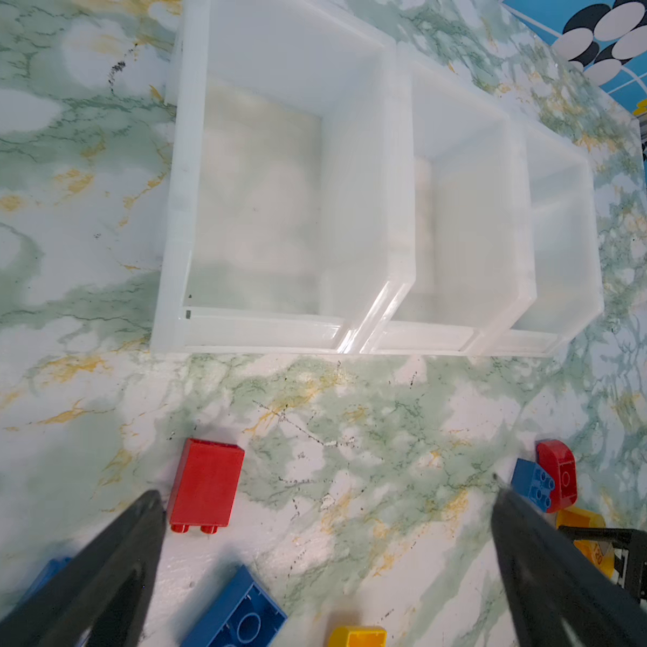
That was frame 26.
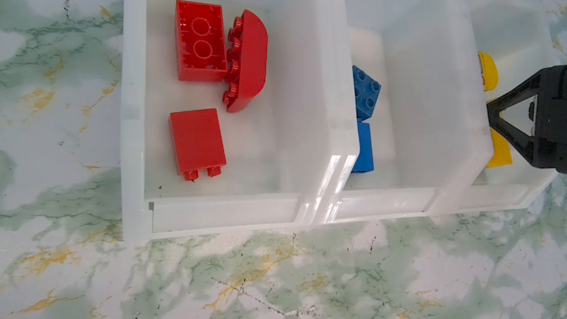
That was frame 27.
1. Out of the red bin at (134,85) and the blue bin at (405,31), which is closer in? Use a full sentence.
In the depth comparison of the red bin at (134,85) and the blue bin at (405,31), the closer one is the red bin.
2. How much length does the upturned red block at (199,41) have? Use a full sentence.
At full length, the upturned red block at (199,41) measures close to 5.3cm.
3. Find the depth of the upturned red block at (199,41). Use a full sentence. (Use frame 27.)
Looking through the camera, the upturned red block at (199,41) is about 23.9cm away.
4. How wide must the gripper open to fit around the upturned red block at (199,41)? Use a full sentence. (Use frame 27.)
Width-wise, the upturned red block at (199,41) comes in at 3.4cm.
